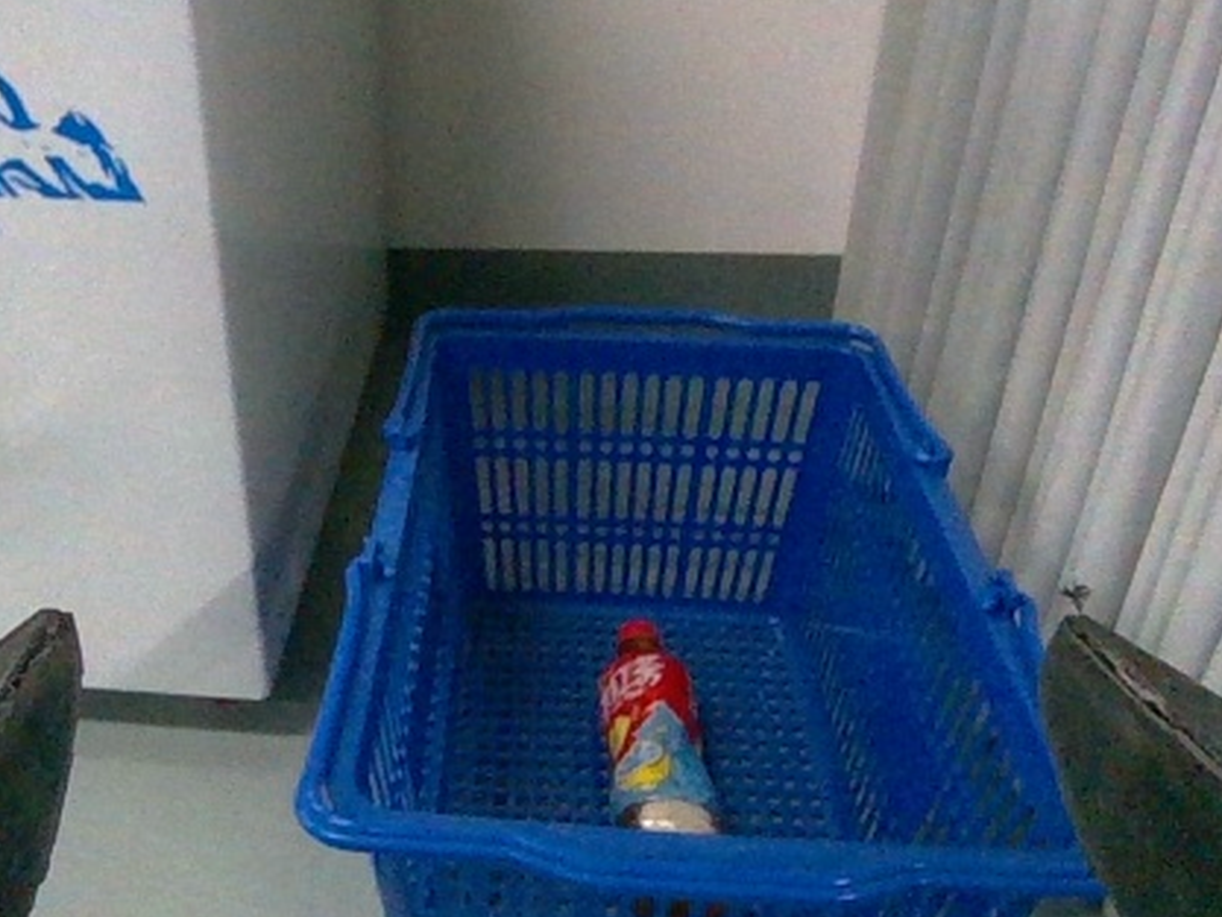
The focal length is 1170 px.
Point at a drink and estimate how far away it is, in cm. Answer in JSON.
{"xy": [657, 728], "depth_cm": 73.5}
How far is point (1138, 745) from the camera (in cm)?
8.6
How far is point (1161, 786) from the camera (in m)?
0.08
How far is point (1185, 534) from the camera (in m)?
0.60
